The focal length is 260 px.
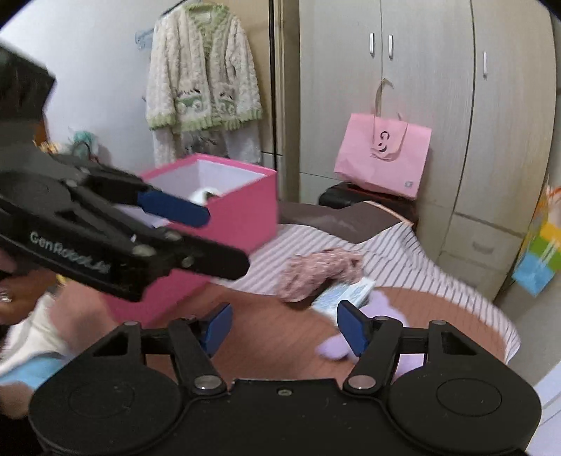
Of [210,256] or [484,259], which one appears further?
[484,259]

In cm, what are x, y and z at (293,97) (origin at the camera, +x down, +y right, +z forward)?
(-75.0, 4.5, 114.4)

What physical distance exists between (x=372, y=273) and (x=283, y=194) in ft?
3.647

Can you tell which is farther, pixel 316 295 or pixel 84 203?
pixel 316 295

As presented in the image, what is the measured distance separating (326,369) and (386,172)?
0.753 meters

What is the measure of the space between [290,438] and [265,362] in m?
0.216

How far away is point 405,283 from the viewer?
33.4 cm

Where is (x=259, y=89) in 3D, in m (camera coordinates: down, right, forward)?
(-0.792, -0.122, 1.129)

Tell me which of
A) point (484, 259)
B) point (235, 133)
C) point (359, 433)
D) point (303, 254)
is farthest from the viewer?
point (235, 133)

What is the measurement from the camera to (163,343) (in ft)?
0.269

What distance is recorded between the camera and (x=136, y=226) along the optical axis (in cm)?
8.2

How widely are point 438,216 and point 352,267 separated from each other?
2.700 ft

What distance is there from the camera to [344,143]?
0.882 metres

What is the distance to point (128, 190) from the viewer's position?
0.150 meters

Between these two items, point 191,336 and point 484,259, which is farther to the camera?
point 484,259

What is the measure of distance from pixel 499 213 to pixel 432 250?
0.344 metres

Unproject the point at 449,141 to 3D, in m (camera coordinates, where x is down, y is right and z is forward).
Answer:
(-0.386, 0.591, 0.743)

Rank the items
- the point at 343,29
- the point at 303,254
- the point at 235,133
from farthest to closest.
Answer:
the point at 235,133 > the point at 343,29 > the point at 303,254

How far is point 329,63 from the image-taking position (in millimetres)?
834

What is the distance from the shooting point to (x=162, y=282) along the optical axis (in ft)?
0.885

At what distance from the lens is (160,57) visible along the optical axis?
0.770 meters

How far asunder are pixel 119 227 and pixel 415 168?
2.857ft

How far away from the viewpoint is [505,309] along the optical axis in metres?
0.790
